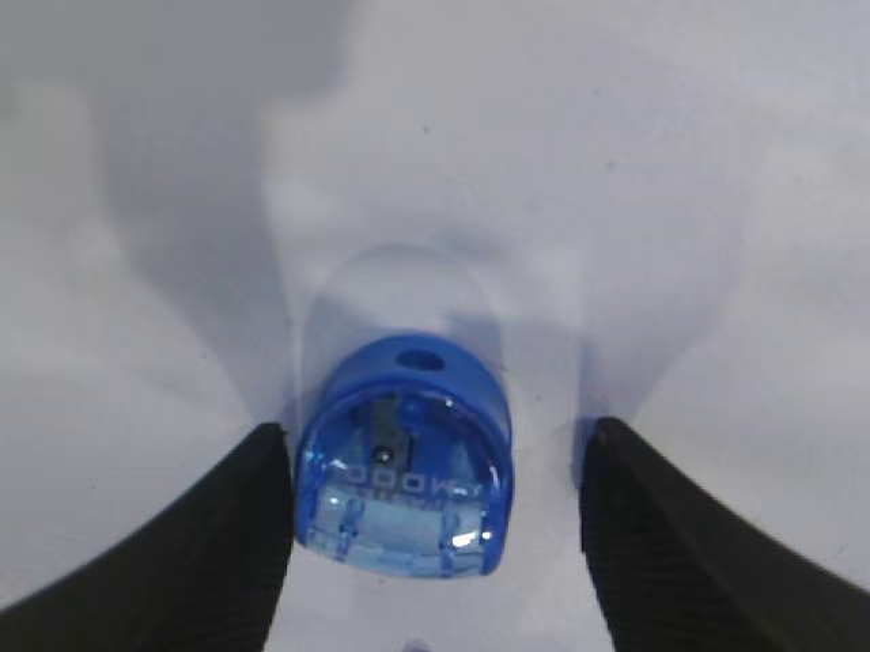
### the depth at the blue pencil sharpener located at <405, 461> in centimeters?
10.5 cm

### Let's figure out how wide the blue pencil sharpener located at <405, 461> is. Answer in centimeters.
3.5 cm

